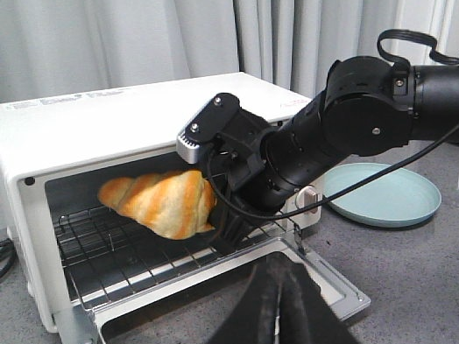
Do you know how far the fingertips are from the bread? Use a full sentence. Distance from the claw tips to the bread is estimated at 0.37 meters.
